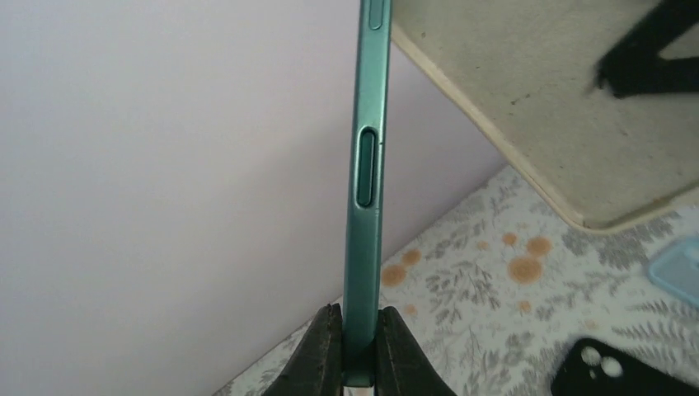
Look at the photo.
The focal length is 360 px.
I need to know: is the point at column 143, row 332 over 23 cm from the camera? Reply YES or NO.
YES
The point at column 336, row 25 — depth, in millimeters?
384 mm
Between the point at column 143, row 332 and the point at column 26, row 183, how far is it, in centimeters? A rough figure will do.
22 cm
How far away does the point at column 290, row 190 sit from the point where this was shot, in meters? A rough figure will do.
0.44 m
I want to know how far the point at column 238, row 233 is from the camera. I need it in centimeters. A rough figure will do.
44 cm
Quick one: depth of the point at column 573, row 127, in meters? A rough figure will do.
0.13 m
